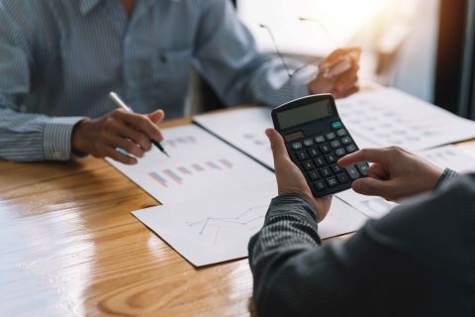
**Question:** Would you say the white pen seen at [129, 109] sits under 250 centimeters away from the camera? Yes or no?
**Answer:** yes

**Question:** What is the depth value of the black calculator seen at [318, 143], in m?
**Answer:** 1.522 meters

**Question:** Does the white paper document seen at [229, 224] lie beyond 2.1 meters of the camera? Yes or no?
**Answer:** no

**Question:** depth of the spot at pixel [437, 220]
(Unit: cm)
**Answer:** 113.3 centimeters

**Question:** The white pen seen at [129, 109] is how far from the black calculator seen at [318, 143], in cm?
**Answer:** 34.5 centimeters

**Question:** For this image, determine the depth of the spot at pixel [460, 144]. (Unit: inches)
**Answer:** 69.2 inches

